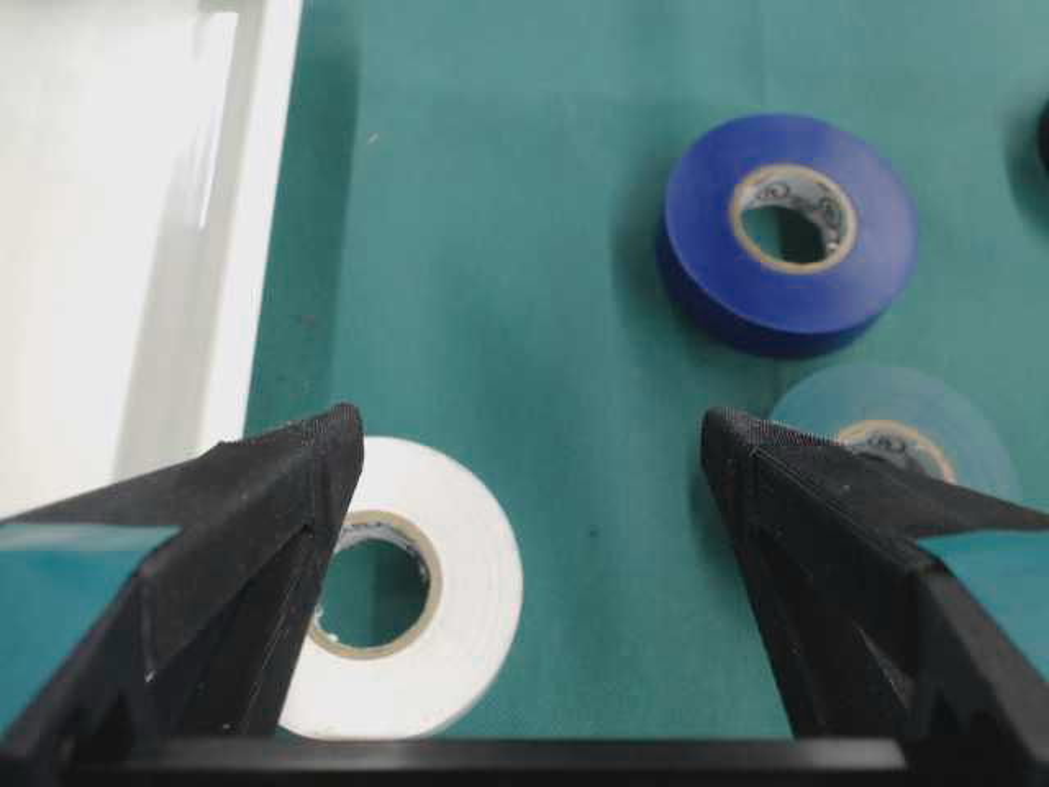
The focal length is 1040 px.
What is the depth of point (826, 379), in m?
0.28
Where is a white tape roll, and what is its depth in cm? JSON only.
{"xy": [420, 500], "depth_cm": 26.3}
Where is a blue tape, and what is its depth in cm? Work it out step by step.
Position in the image: (766, 307)
Edge pixels: (666, 227), (915, 244)
Apparent span = √((915 − 666)² + (244 − 227)²) = 250 px
Actual span ≈ 7.3 cm
Distance from the camera = focal length × actual span ÷ apparent span = 1040 × 7.3 ÷ 250 = 30.4 cm
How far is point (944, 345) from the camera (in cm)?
30.9
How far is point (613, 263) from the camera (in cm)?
31.4
